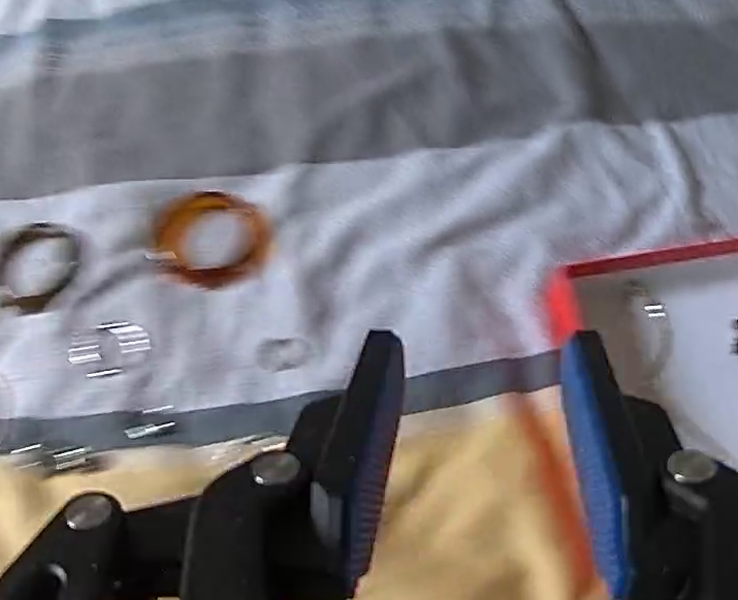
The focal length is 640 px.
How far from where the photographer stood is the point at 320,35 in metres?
0.553

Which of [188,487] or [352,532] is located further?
[188,487]

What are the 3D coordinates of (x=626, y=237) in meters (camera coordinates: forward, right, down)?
(0.420, 0.180, -0.041)

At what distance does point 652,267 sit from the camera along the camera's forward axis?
0.384 meters

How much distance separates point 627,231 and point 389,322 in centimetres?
18.1

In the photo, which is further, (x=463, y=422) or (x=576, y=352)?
(x=463, y=422)

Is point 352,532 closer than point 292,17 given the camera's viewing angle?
Yes

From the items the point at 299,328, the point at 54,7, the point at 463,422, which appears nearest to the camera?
the point at 463,422

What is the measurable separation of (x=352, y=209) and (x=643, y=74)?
0.303 metres

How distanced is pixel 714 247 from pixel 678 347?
7.2 cm

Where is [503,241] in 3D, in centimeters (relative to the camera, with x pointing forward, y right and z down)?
(42.4, 9.1, -4.0)

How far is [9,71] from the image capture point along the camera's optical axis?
0.540 meters

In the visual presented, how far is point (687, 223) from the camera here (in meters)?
0.419

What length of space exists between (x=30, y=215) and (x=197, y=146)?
0.147 meters

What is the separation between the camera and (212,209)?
449mm

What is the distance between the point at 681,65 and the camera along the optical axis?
20.54 inches

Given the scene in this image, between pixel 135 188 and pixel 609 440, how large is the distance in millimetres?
435

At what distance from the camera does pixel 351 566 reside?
0.079 meters

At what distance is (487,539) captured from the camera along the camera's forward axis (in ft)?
1.062

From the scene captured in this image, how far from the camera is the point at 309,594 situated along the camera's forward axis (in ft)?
0.255

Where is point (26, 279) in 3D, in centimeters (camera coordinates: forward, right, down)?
(41.2, -24.9, -0.4)

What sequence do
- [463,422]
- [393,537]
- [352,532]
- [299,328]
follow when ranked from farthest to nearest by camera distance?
[299,328], [463,422], [393,537], [352,532]

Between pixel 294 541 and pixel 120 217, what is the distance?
0.410 m
